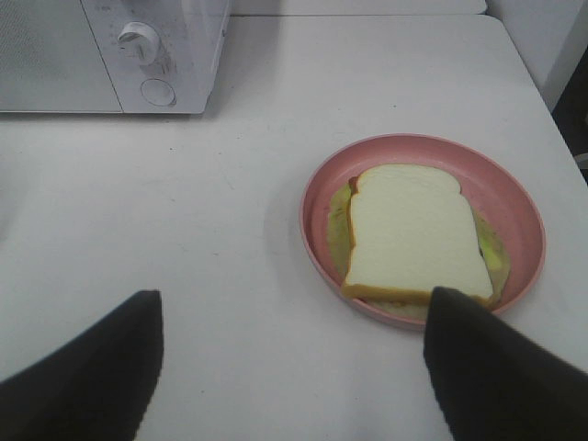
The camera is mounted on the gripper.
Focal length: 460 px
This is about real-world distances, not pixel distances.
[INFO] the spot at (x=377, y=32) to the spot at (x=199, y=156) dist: 332 mm.
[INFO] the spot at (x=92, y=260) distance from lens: 414 mm.
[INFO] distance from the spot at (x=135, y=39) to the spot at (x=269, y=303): 273 mm.
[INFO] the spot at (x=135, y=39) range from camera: 433 mm.
